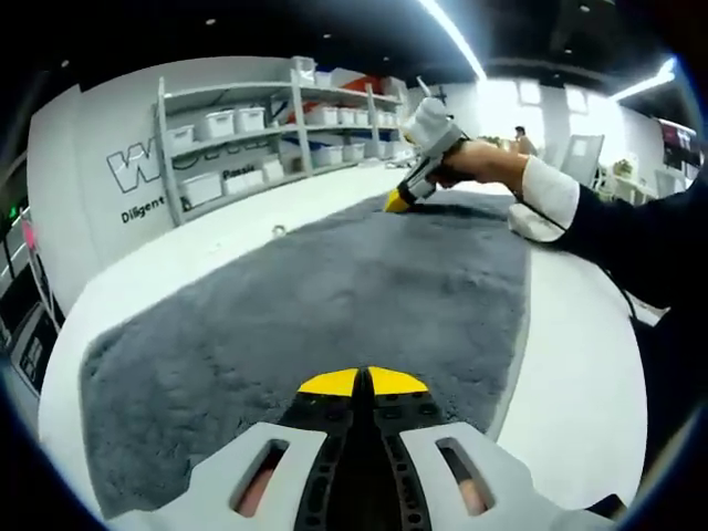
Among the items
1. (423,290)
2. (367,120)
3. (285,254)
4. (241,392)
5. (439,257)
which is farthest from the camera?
(367,120)

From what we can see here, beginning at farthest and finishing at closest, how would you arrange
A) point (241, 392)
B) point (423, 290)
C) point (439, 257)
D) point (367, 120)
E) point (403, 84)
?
1. point (403, 84)
2. point (367, 120)
3. point (439, 257)
4. point (423, 290)
5. point (241, 392)

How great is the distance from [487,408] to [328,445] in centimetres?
8.1

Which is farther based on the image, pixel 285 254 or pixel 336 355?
pixel 285 254

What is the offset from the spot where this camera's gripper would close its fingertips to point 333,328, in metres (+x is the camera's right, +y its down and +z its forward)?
(-0.015, -0.006, 0.038)

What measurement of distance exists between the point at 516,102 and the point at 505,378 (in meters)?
6.095

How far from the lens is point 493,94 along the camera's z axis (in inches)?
144.23

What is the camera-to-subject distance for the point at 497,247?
0.232 m

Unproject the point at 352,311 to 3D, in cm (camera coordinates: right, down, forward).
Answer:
(-0.4, 3.5, 17.7)

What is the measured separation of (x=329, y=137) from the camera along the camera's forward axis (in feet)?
11.234

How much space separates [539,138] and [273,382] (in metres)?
5.957

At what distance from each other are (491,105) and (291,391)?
6144 mm

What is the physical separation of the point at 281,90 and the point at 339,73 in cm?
190.2

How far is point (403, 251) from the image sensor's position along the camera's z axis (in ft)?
0.830

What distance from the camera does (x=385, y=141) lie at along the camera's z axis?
4.315 m

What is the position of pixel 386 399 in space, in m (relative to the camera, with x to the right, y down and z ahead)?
(0.011, 0.053, 0.082)

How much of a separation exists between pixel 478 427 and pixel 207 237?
583 mm

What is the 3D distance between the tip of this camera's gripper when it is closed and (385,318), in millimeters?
48

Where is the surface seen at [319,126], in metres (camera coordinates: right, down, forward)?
(-0.480, -1.702, 2.505)

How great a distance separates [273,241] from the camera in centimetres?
34.4

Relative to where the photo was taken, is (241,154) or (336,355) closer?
(336,355)

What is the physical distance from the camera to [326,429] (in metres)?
0.064

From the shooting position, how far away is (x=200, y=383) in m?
0.119

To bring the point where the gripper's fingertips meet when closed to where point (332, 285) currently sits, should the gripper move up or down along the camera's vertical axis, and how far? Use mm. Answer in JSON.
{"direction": "up", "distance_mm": 31}

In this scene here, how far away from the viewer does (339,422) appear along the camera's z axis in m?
0.068

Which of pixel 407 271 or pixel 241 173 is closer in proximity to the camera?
pixel 407 271

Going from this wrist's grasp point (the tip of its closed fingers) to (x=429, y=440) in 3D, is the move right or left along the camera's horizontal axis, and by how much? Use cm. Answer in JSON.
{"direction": "right", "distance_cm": 2.6}
